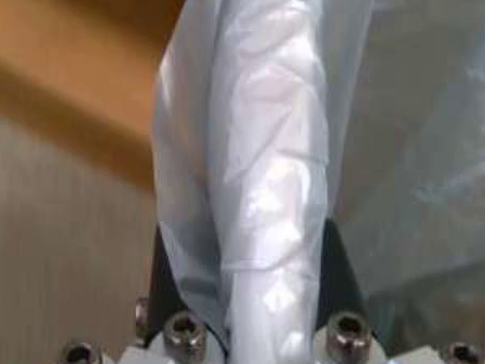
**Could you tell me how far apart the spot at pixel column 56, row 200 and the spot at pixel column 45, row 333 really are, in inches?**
That's roughly 3 inches.

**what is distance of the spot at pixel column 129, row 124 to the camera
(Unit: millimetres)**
About 421 millimetres.

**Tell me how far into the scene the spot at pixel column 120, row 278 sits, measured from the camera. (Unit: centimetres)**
Close to 43 centimetres.

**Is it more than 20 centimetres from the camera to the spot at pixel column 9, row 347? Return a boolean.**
true

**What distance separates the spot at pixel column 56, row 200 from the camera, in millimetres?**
Somewhere near 429 millimetres.

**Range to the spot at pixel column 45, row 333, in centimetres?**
Roughly 38 centimetres from the viewpoint.

